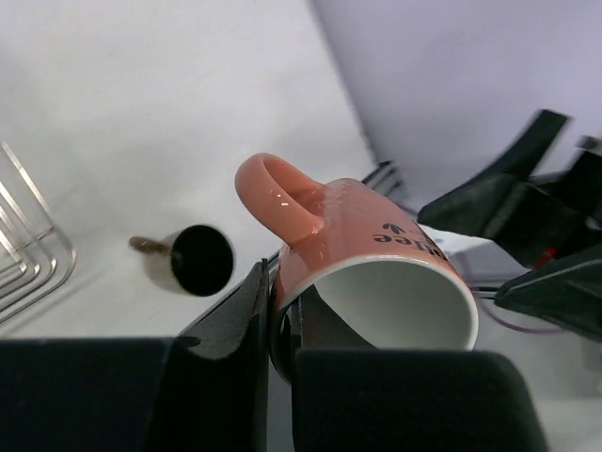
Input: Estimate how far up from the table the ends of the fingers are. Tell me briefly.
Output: The drop is 280 mm.
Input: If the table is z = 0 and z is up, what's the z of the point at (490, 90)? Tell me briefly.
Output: It's 219 mm up.
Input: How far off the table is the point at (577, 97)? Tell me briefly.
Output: It's 324 mm up.
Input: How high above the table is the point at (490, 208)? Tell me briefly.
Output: Its height is 302 mm.
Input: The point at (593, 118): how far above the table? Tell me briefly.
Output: Its height is 337 mm.
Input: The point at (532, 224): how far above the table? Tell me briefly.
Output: It's 324 mm up.
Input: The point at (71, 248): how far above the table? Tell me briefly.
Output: Its height is 0 mm.
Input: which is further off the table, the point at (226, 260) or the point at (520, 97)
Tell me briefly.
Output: It's the point at (520, 97).
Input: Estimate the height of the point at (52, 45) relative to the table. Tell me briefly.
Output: It's 0 mm up.
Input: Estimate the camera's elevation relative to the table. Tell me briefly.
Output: It's 391 mm up.
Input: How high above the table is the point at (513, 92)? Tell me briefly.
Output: Its height is 250 mm.
